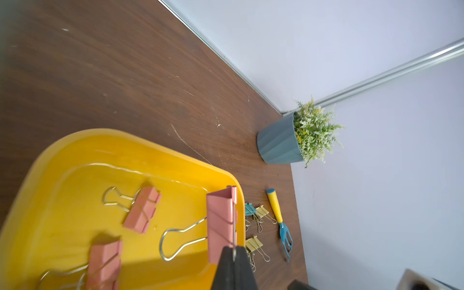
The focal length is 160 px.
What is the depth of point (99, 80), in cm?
21.3
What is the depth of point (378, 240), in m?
0.534
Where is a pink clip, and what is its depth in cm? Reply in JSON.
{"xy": [141, 213], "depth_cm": 20.1}
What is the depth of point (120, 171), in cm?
20.6
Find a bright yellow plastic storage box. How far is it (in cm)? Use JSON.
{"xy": [60, 218], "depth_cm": 15.8}
